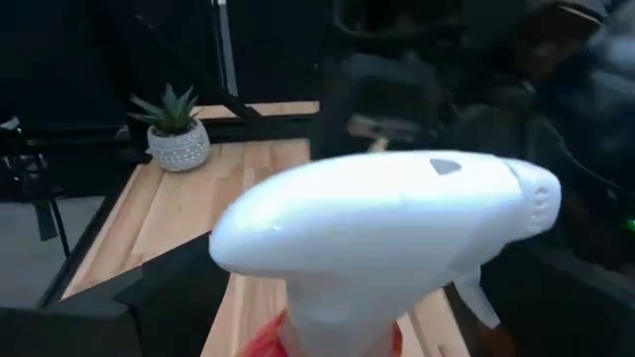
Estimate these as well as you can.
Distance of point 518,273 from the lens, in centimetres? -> 8.2
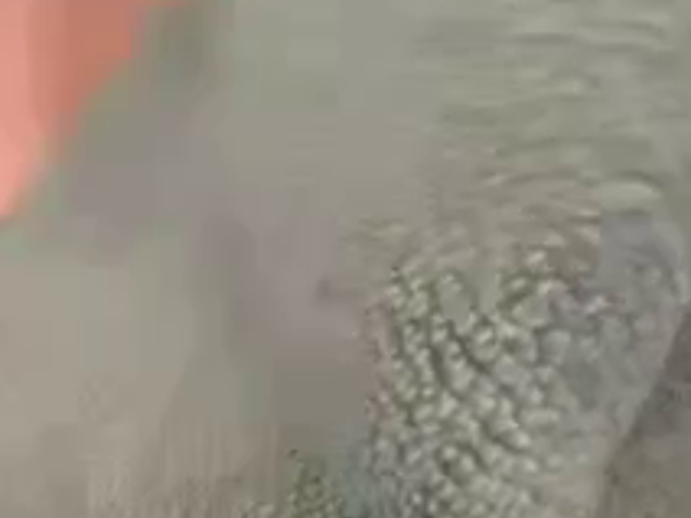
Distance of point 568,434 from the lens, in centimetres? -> 7.8
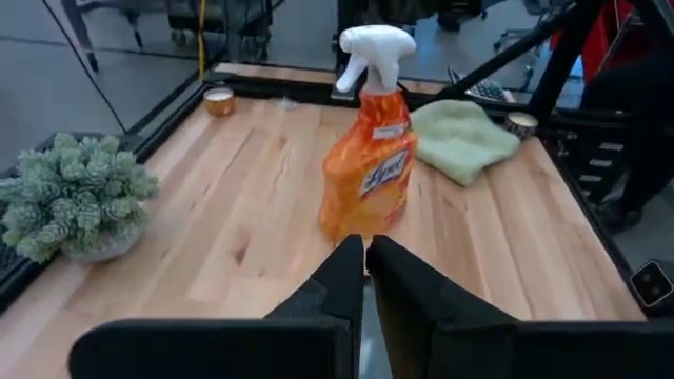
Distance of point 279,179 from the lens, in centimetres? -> 57.2
